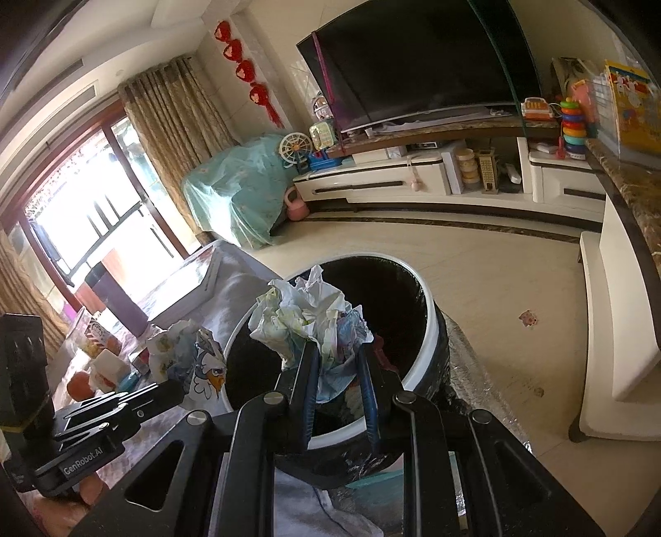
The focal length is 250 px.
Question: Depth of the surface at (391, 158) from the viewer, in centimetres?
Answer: Roughly 112.9 cm.

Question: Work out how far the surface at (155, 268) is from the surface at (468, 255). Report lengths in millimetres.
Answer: Looks like 3299 mm.

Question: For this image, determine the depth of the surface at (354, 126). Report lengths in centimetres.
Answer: Estimated at 120.8 cm.

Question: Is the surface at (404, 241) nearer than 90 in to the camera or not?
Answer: yes

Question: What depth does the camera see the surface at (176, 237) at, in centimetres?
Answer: Somewhere near 204.4 cm.

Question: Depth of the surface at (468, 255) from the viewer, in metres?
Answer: Approximately 0.850 m.

